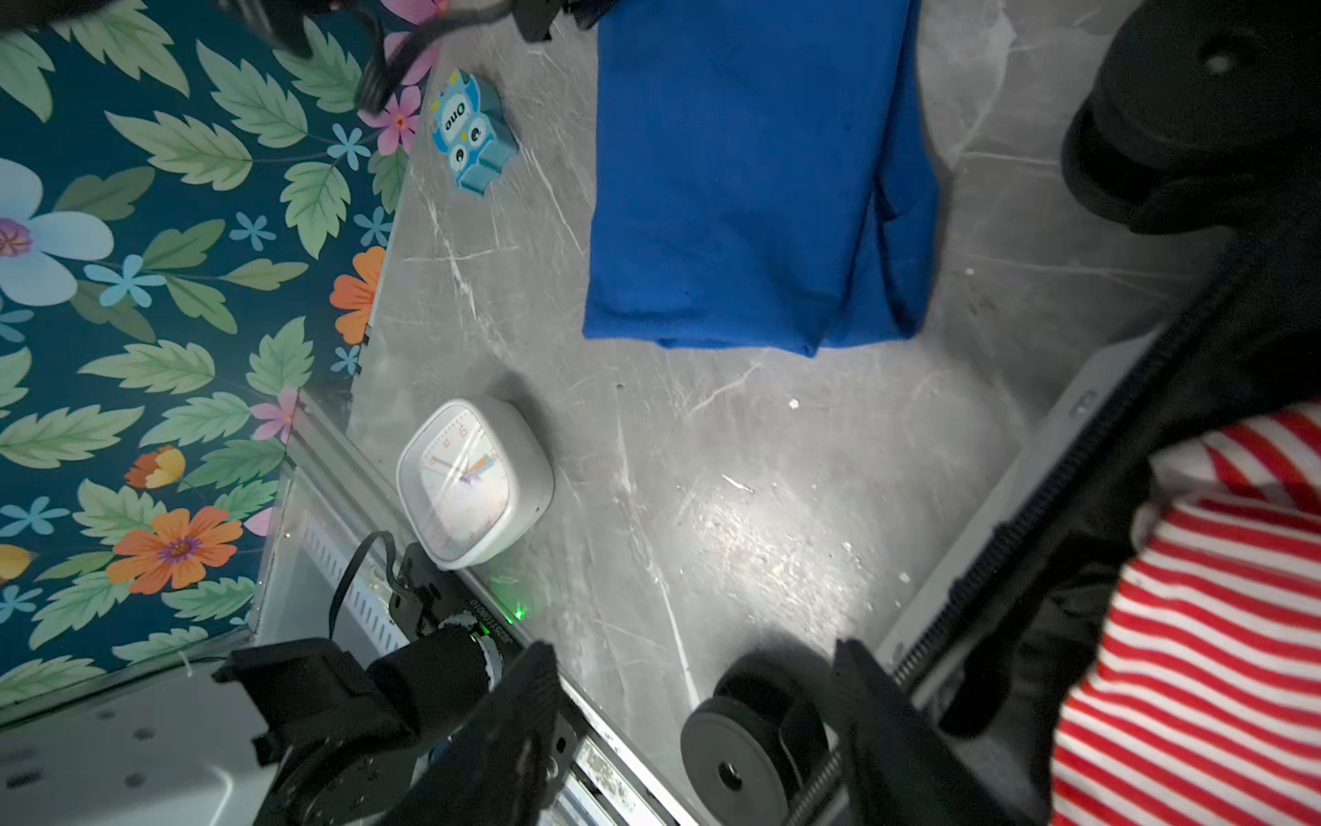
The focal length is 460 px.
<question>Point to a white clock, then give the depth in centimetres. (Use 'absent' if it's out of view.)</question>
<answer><473, 483>, 30 centimetres</answer>
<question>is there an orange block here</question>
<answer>no</answer>
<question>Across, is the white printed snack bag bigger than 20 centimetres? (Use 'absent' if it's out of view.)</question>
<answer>absent</answer>
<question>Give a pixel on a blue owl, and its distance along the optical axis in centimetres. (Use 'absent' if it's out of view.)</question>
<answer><469, 132>, 31 centimetres</answer>
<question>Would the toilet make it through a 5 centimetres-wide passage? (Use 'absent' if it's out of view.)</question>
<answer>absent</answer>
